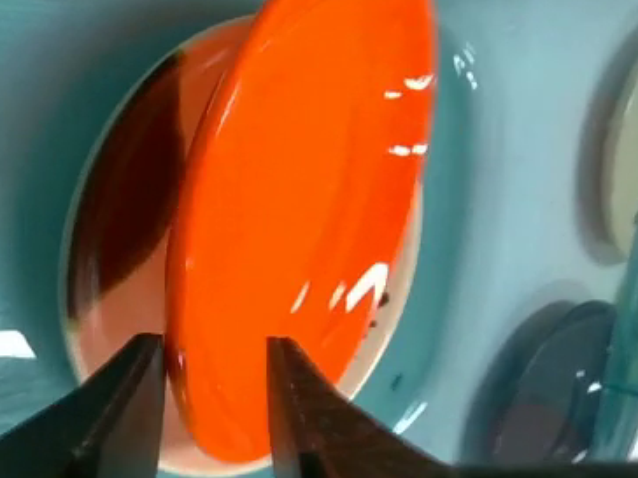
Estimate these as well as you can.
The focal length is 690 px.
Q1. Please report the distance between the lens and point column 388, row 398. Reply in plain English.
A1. The depth of point column 388, row 398 is 32.0 centimeters.

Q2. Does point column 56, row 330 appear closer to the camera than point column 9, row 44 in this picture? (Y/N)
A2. N

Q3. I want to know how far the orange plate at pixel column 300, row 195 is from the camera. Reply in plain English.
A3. The orange plate at pixel column 300, row 195 lies at roughly 19.4 centimeters from the camera.

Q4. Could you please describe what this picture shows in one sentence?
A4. A tilted, glossy orange plate sits between two dark gripper fingers above a paler round dish, with a dark round dish and part of a cream-coloured item off to the right.

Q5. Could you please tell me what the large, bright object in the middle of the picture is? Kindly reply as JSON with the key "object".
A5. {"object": "orange plate"}

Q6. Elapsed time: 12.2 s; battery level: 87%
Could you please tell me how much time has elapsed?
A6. The elapsed time is 12.2 s.

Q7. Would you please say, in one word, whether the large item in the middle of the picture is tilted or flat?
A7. Tilted

